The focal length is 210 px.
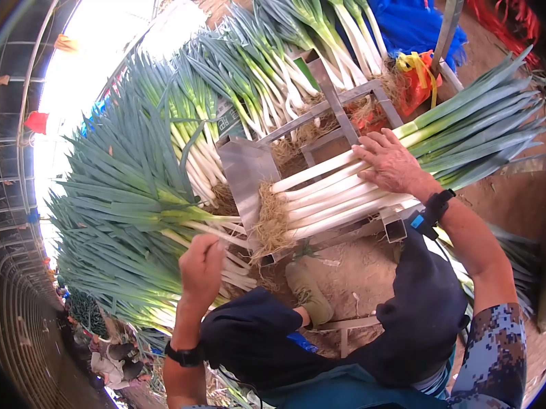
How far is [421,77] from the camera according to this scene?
41.0 centimetres

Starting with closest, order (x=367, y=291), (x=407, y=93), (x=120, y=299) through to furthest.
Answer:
(x=407, y=93), (x=367, y=291), (x=120, y=299)

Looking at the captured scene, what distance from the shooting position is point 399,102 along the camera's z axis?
47.0 centimetres

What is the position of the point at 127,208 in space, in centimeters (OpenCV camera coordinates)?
(-51.0, 1.3, 60.8)

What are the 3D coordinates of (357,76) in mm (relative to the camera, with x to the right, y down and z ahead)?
(267, -412, 541)

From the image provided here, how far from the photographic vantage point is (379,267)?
61.7 cm

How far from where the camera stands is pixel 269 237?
43.5 centimetres

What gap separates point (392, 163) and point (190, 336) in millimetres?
477

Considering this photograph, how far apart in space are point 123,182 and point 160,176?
152 millimetres

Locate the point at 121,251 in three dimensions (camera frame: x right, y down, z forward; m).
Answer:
(-0.597, 0.182, 0.656)

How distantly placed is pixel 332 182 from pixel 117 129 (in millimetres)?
840

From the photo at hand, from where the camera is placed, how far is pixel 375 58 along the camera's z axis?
49.6 cm

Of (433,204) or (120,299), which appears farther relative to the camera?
(120,299)

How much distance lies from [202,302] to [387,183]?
0.389m

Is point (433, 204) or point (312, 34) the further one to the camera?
point (312, 34)

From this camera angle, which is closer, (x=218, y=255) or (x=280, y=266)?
(x=218, y=255)

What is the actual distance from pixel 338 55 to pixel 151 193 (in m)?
0.794

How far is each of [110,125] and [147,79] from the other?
0.290m

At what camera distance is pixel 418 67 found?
40.2cm

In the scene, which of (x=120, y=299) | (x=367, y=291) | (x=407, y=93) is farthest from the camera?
(x=120, y=299)

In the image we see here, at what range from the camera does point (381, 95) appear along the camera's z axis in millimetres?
410

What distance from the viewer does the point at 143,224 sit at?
0.654 m

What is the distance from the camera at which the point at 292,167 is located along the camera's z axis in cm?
75.1
